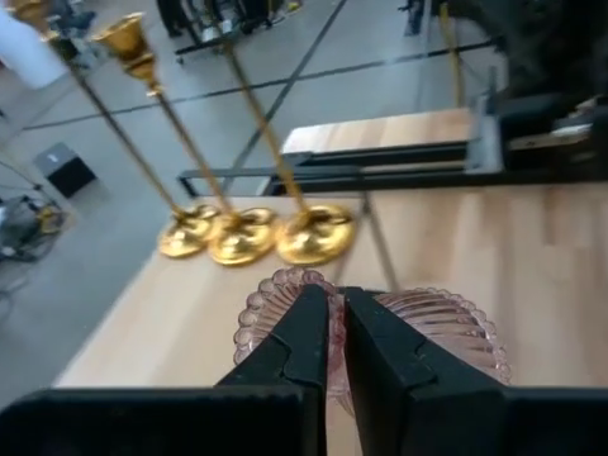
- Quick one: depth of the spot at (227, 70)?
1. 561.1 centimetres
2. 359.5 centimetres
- 2
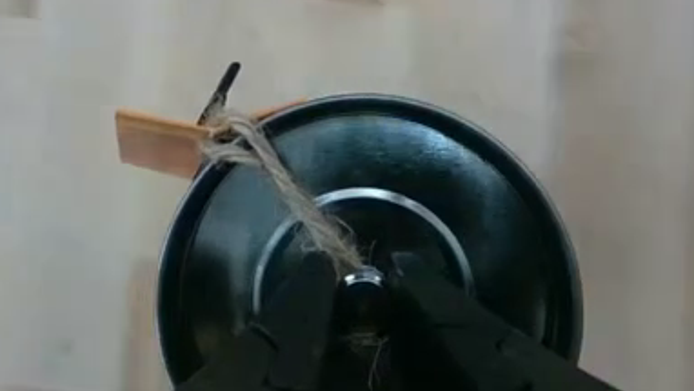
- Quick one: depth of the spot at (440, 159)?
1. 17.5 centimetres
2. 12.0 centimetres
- 2
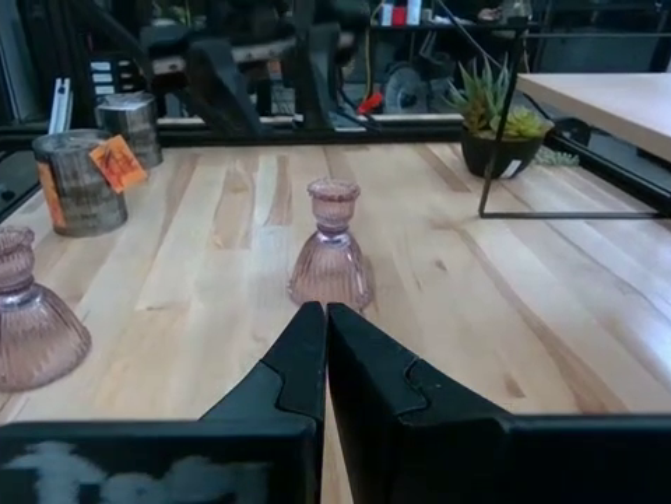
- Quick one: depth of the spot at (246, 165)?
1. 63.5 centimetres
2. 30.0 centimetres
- 1
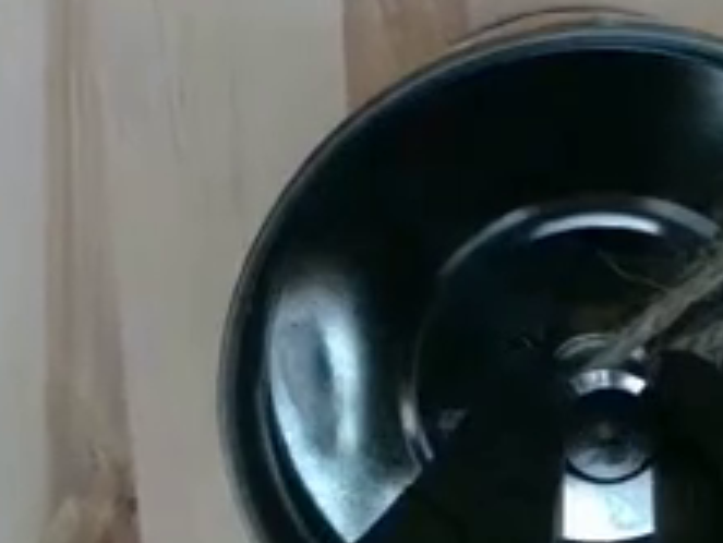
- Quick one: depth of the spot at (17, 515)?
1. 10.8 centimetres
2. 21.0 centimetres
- 2
